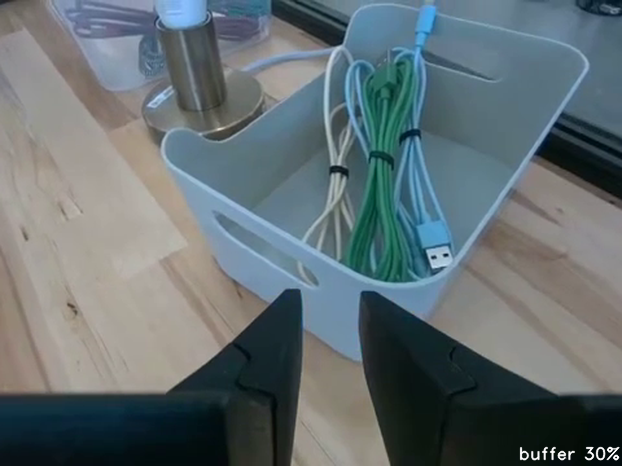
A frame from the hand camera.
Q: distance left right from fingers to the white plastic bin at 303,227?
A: Left: 3 millimetres
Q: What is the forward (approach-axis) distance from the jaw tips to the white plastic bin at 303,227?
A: 150 millimetres
